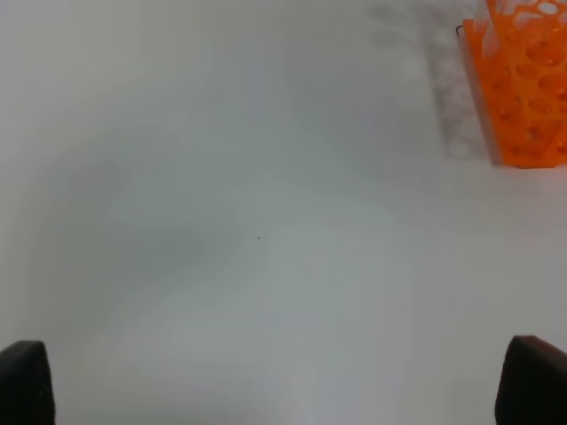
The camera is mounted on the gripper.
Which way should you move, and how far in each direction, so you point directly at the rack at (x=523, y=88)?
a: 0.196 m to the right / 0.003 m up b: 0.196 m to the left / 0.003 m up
a
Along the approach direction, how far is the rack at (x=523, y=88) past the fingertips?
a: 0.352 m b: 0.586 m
a
